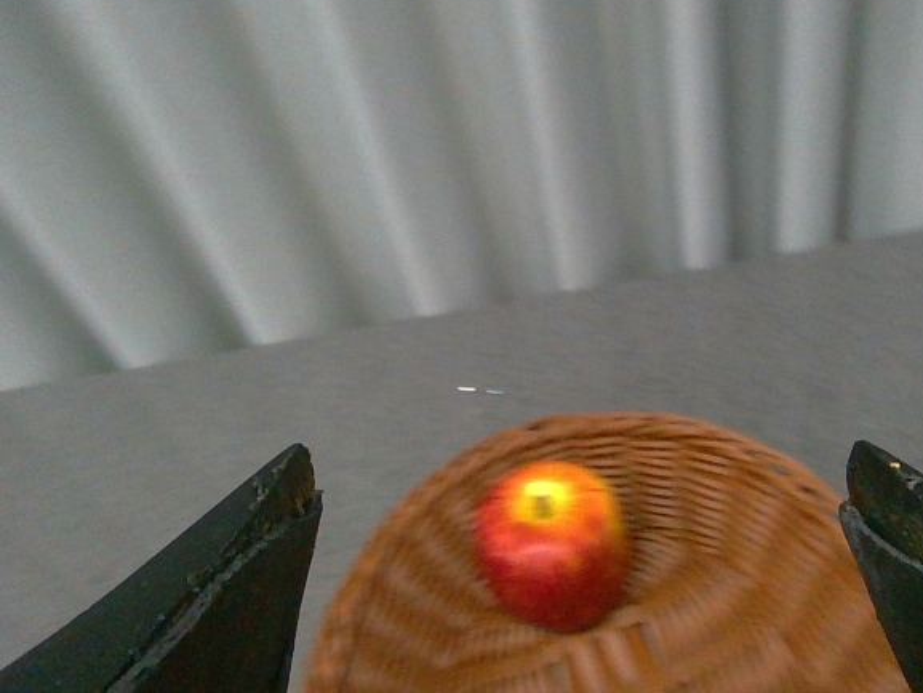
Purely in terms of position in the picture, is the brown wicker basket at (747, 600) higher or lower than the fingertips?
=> Lower.
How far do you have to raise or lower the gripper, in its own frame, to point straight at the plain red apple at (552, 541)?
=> Down 14.6 centimetres.
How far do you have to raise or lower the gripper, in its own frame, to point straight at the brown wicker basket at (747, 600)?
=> Down 18.8 centimetres.
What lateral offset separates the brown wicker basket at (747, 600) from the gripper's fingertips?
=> Right 10.0 centimetres.
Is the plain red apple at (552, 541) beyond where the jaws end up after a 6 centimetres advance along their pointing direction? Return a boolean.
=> True
